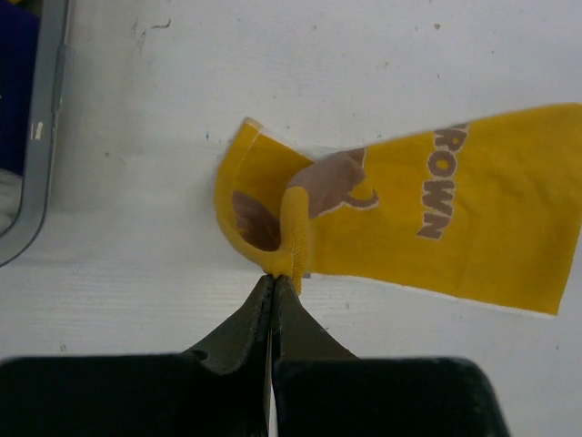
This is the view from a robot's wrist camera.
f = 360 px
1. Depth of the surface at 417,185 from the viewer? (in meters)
I'd estimate 0.344 m.
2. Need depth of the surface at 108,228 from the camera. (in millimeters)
Roughly 275 mm from the viewpoint.
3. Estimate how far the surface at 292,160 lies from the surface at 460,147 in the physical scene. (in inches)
~7.0 in
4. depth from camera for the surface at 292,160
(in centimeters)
Looks like 31.0 cm.
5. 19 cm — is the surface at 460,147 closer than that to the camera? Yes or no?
No
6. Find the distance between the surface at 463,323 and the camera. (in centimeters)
Around 38.1 cm.
